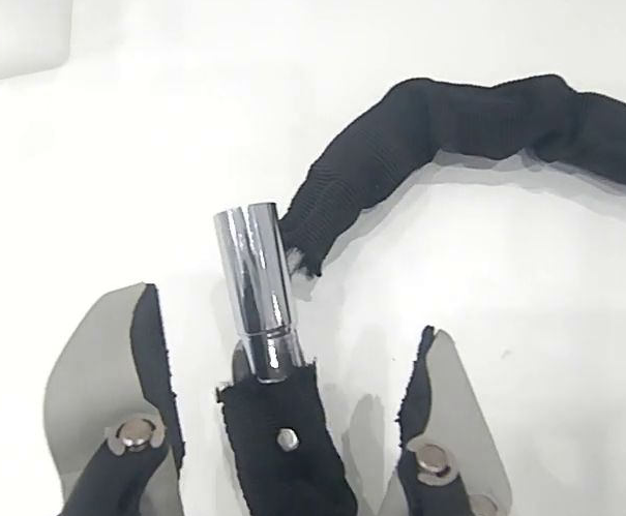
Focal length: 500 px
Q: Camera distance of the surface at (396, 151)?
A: Roughly 17.7 cm.
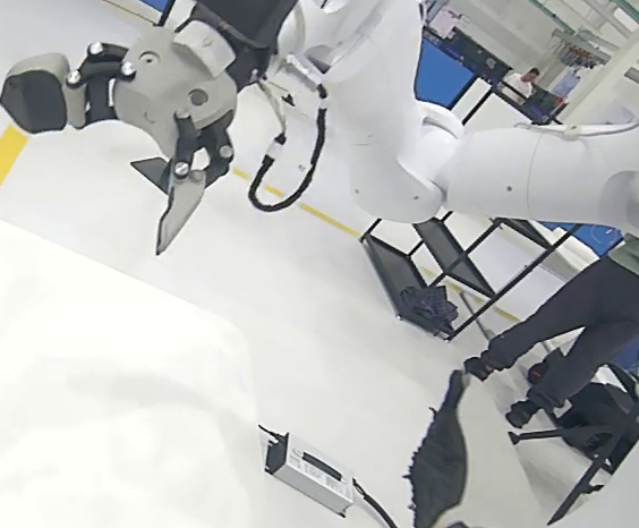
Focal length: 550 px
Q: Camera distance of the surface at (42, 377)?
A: Roughly 54.9 cm.
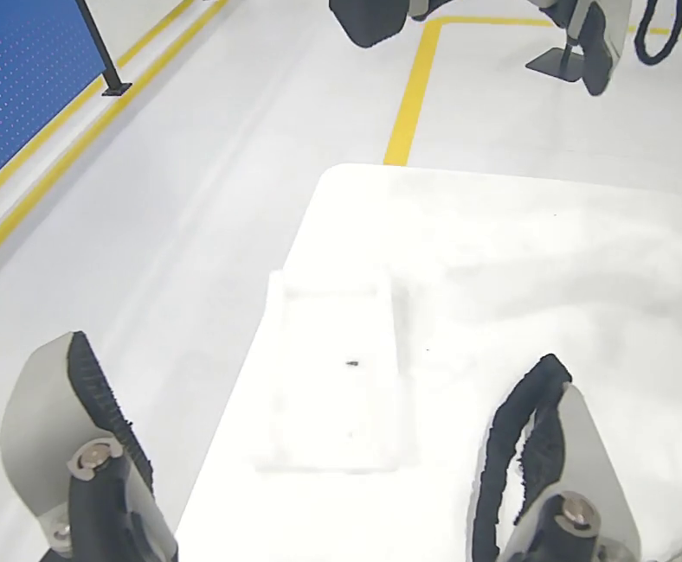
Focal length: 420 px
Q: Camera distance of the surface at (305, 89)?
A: Roughly 234.5 cm.
